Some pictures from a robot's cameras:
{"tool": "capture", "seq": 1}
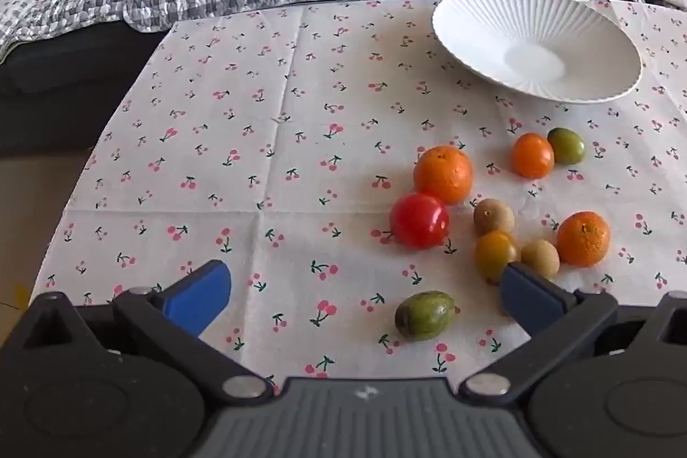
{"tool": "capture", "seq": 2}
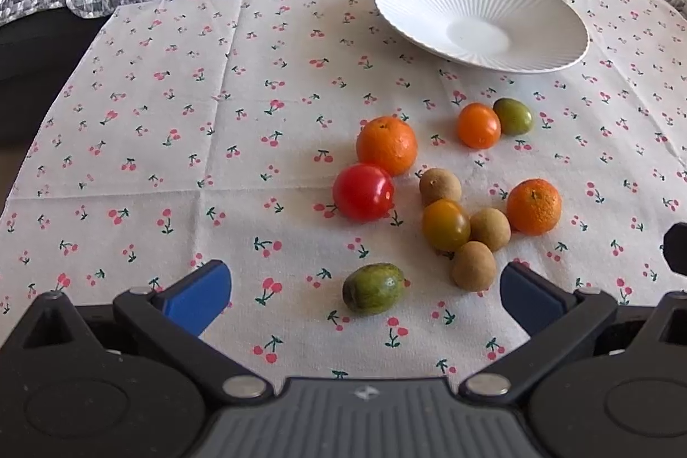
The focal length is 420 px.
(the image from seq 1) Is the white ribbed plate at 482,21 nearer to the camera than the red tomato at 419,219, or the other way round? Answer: The red tomato, I think.
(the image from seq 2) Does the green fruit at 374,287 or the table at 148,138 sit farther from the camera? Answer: The table sits farther back.
